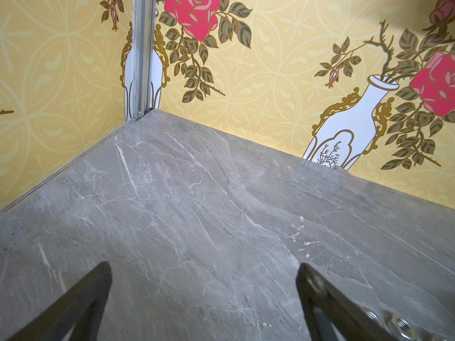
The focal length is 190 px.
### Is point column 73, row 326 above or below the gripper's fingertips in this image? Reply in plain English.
Point column 73, row 326 appears below the gripper's fingertips in the image.

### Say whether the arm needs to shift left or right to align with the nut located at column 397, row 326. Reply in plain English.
The nut located at column 397, row 326 is positioned to the gripper's right.

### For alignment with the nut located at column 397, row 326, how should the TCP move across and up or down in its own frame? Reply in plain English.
In gripper coordinates, pointing the fingers straight at the nut located at column 397, row 326 calls for a shift of 218 mm to the right and 156 mm down.

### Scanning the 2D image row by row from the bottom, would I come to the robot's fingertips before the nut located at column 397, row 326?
No.

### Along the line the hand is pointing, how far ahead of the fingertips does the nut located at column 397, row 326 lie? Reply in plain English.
To be level with the nut located at column 397, row 326, the gripper must still advance 50 mm.

